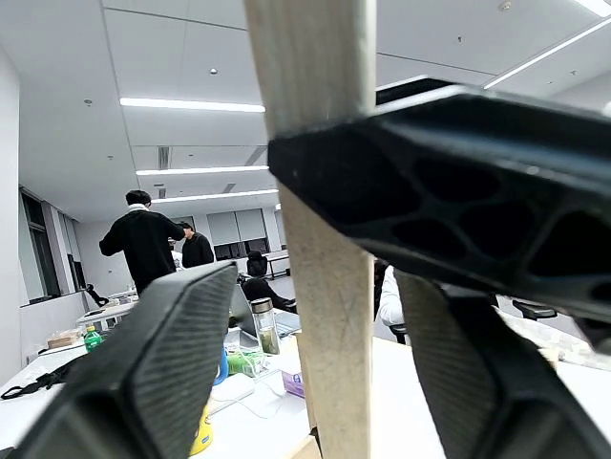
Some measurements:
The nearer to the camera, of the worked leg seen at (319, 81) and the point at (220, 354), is the worked leg seen at (319, 81).
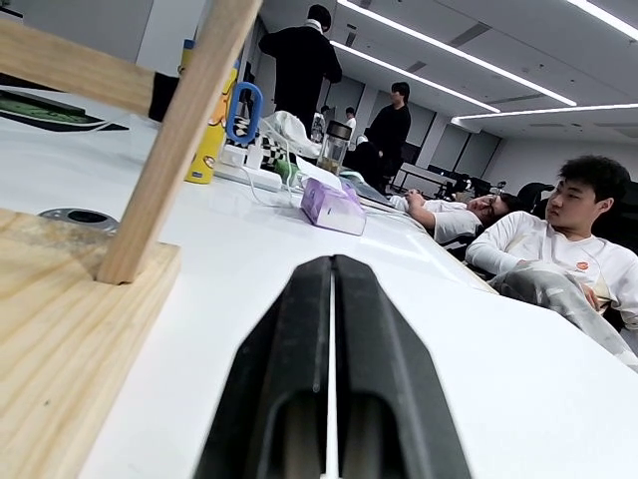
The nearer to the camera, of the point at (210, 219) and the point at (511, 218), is the point at (210, 219).
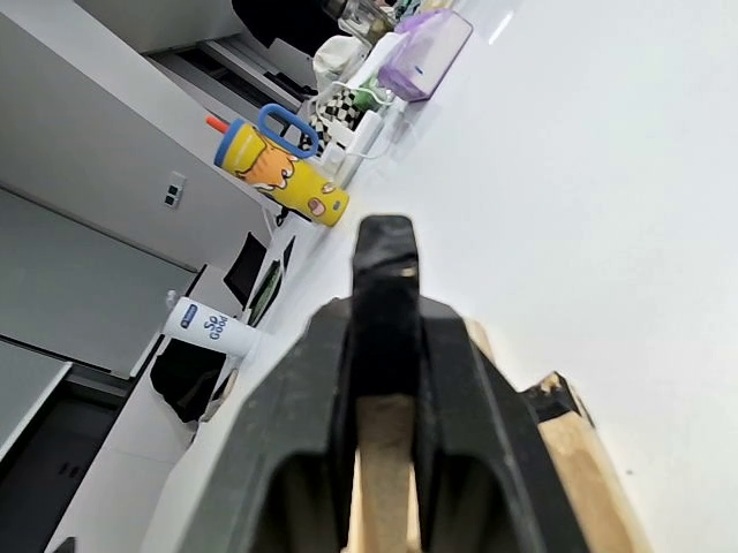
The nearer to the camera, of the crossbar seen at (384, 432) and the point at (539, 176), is the crossbar seen at (384, 432).
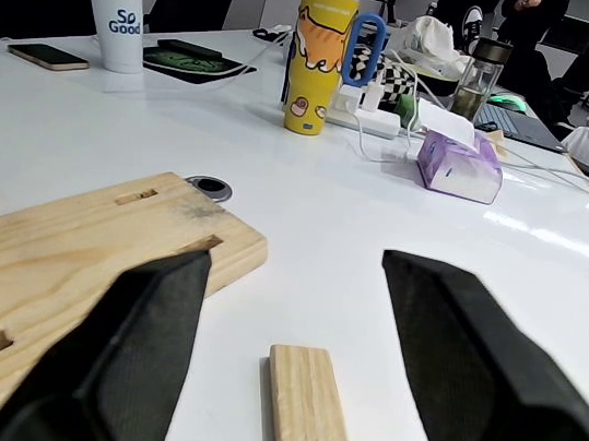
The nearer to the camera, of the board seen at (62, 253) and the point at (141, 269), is the point at (141, 269).
